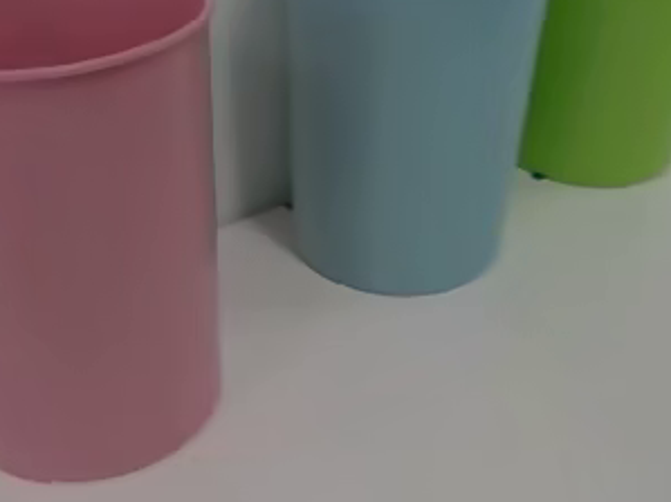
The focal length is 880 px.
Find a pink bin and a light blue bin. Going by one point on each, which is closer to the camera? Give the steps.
Pink bin: pixel (46, 216), depth ≈ 35.8 cm
Light blue bin: pixel (416, 95), depth ≈ 49.8 cm
Compare the depths: 35.8 < 49.8
Closer to the camera: pink bin
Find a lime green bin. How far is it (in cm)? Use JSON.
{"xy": [627, 14], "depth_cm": 61.9}
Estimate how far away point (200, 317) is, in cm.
45.2
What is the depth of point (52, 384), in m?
0.41
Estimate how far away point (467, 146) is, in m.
0.53
